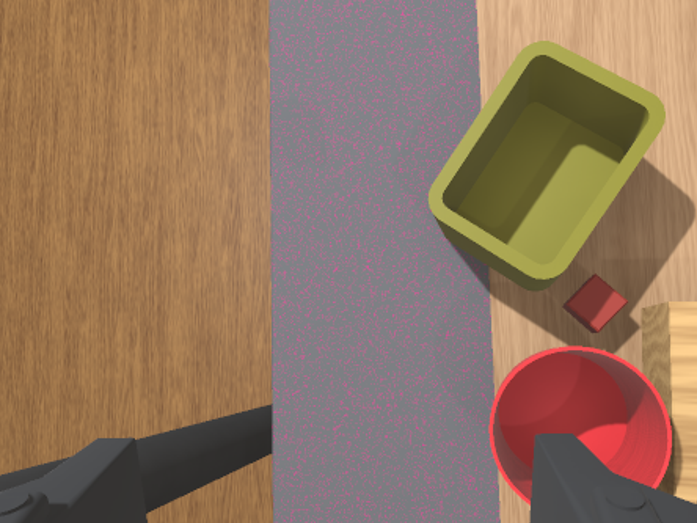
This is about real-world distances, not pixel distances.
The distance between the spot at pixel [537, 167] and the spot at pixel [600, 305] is 0.104 metres.
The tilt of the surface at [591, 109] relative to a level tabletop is 90°.
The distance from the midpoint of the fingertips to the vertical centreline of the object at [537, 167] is 0.142 metres.
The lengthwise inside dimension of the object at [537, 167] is 0.104 metres.
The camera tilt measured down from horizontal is 71°.
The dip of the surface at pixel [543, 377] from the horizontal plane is 0°.
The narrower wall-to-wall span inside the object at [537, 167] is 0.075 metres.
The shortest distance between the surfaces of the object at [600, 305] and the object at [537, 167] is 0.015 metres.
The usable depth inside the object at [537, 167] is 0.062 metres.
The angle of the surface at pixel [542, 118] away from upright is 90°.
